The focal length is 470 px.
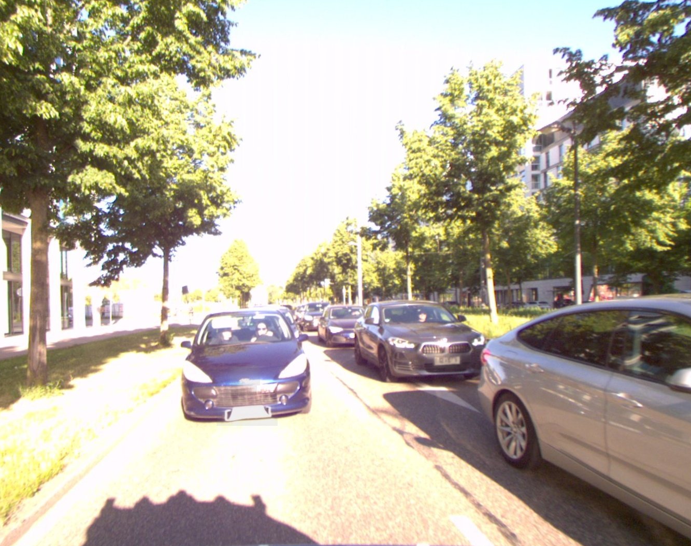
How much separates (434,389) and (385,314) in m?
2.12

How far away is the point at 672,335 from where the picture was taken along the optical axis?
3.14 m

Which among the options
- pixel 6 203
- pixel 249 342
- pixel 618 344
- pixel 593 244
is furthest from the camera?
pixel 593 244

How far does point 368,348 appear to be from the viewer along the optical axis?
33.3 ft

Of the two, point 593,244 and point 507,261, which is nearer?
point 593,244

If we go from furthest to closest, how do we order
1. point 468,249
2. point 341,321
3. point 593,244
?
1. point 468,249
2. point 593,244
3. point 341,321

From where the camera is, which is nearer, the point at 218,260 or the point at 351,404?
the point at 351,404

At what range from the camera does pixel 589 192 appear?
29744 millimetres

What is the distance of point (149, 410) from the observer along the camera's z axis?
677 centimetres

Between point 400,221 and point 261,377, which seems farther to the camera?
point 400,221

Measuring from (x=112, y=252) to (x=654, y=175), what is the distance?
15.6 m

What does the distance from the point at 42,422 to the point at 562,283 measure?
80.2 meters

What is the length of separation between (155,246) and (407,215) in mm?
14460

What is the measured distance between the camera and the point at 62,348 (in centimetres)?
1807

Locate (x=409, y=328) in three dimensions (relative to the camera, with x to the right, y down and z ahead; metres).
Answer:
(1.16, 1.10, 9.51)

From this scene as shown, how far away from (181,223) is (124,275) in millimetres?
2917

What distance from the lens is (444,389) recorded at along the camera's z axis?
877 cm

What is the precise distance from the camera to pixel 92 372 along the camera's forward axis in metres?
10.7

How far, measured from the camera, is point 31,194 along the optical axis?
684cm

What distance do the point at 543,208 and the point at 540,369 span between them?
31.1 m

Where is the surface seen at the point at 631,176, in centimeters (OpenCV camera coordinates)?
(634, -213, 1234)

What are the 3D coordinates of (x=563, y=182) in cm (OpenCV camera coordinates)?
(1236, -518, 3097)

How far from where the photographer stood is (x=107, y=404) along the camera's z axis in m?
6.97
